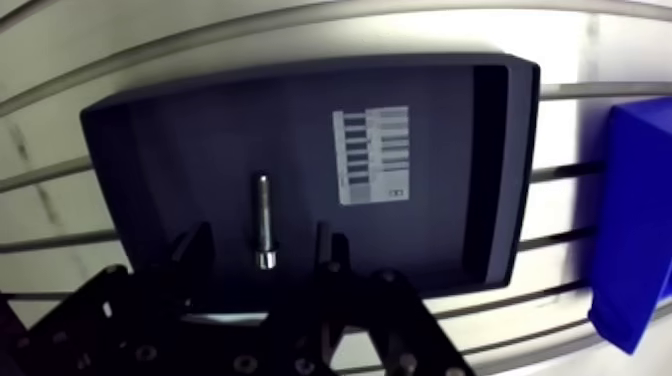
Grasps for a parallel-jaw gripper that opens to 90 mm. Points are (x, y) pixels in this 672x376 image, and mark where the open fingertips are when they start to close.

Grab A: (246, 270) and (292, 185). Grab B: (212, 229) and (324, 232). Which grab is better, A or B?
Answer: B

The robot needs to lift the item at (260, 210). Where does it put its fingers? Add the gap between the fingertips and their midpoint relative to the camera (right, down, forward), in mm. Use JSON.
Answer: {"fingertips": [[232, 218], [296, 214]], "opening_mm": 34, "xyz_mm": [-35, 10, 198]}

